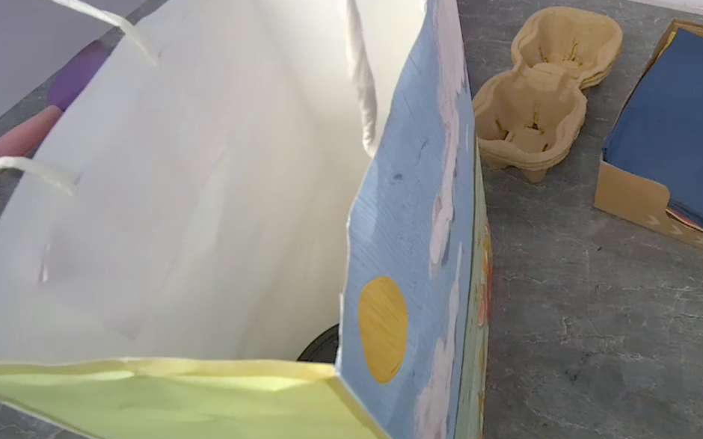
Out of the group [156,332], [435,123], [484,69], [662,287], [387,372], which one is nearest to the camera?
[387,372]

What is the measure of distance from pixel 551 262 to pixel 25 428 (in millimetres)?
447

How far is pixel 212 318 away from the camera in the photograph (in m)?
0.264

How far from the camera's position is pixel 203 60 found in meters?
0.265

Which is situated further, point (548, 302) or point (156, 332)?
point (548, 302)

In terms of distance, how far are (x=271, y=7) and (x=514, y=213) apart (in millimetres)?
265

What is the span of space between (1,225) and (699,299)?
415 mm

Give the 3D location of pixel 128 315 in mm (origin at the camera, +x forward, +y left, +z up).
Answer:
(220, 79, -35)

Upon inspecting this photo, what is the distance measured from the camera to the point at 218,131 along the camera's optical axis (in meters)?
0.269

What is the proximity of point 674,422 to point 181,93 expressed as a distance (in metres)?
0.354

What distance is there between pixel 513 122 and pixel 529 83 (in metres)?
0.039

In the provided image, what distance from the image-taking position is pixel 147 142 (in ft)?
0.780

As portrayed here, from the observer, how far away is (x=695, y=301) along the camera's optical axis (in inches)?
13.68

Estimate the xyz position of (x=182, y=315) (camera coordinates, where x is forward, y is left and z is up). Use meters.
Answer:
(0.245, 0.068, -0.040)

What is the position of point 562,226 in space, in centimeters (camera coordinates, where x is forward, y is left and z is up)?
(42.7, -19.2, -0.5)

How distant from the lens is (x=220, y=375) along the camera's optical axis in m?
0.133

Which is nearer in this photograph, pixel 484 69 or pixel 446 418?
pixel 446 418

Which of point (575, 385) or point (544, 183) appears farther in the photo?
point (544, 183)

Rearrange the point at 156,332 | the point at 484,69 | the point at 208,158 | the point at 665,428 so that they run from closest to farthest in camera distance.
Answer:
the point at 156,332
the point at 208,158
the point at 665,428
the point at 484,69

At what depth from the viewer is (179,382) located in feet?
0.458

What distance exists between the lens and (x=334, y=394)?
13.0 cm

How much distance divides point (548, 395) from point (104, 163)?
301 millimetres

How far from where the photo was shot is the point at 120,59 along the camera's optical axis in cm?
23.4
